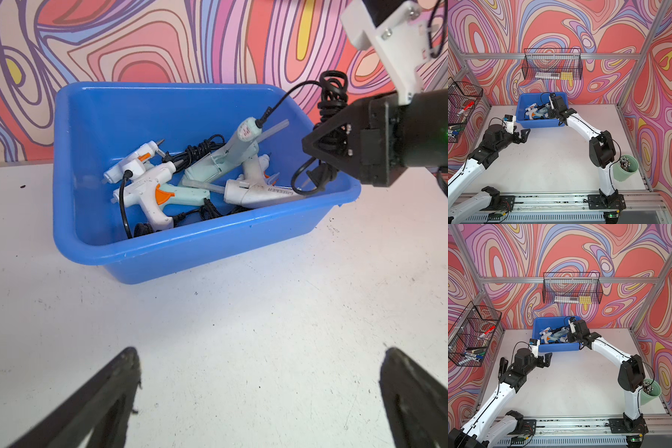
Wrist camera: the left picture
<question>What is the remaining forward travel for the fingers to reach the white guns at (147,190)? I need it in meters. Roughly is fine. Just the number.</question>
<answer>0.30</answer>
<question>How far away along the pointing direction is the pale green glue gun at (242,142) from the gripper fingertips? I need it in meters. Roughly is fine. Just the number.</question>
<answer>0.37</answer>
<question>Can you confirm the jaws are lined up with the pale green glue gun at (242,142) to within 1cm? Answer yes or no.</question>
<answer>no</answer>
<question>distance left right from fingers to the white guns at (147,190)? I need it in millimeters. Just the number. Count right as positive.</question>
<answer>-172</answer>
